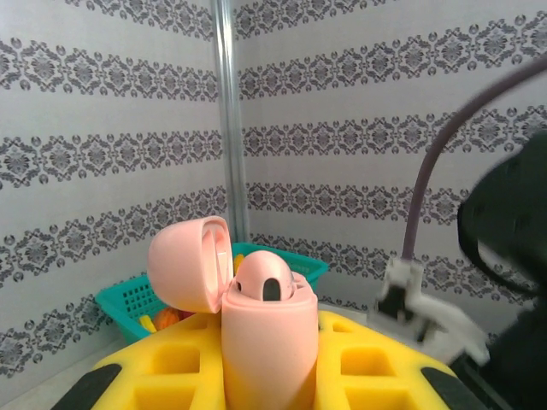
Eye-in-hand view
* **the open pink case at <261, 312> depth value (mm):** 61
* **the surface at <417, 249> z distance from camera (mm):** 655
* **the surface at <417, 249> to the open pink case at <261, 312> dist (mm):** 666
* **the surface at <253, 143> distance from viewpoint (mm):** 816
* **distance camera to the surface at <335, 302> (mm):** 782
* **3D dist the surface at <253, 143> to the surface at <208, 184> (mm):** 145
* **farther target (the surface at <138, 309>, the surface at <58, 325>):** surface at <138, 309>
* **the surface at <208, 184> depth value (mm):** 799
